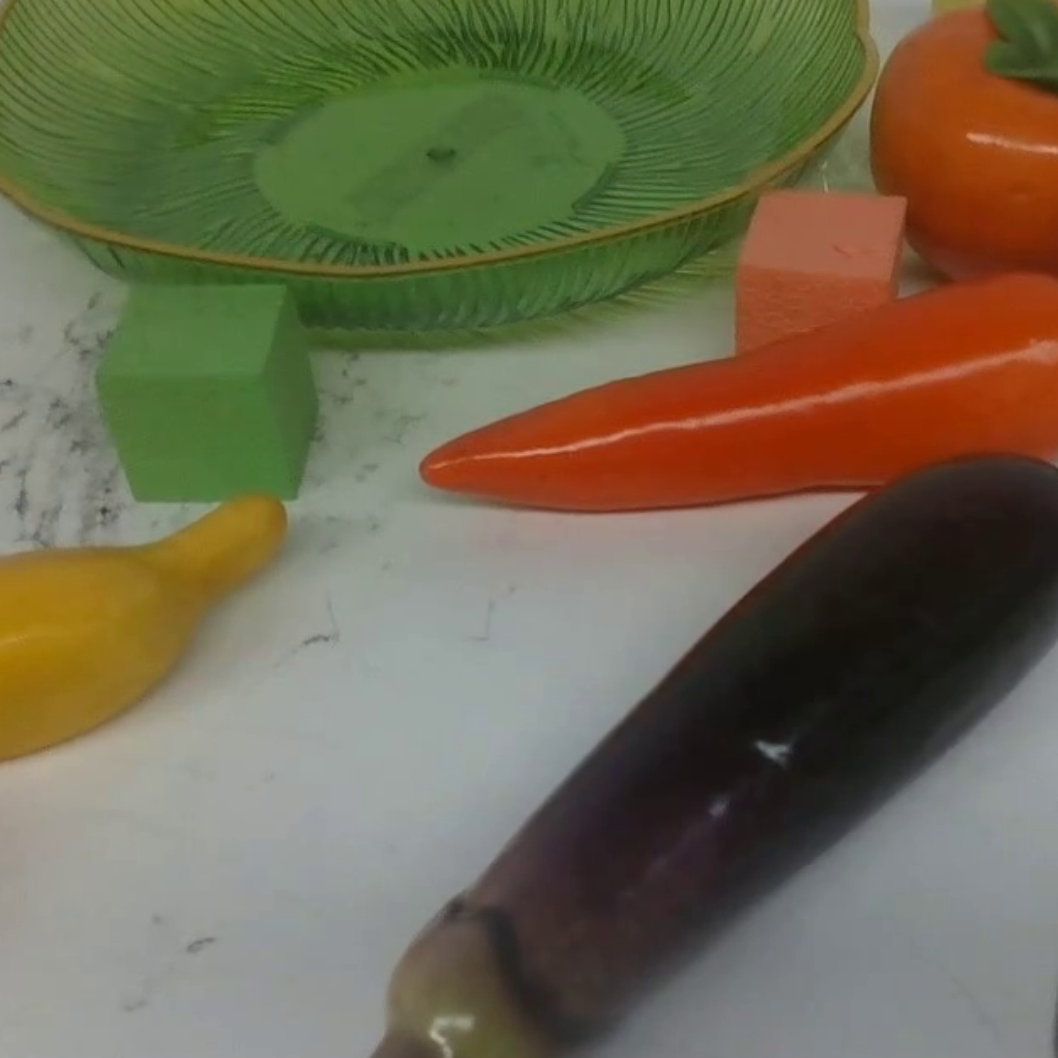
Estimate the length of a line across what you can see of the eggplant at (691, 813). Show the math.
Real span ≈ 3.6 cm
Edge pixels: (616, 726), (764, 898)
Span in the image = sqrt((764 - 616)^2 + (898 - 726)^2) = 227 px
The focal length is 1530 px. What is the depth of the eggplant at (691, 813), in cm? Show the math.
Depth = focal length * real span / span in the image = 1530 * 3.6 / 227 = 24.3 cm
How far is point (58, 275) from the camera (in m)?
0.406
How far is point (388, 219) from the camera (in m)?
0.421
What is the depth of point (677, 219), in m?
0.355
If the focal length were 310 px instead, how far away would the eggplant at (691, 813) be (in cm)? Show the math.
Depth = focal length * real span / span in the image = 310 * 3.6 / 227 = 4.9 cm
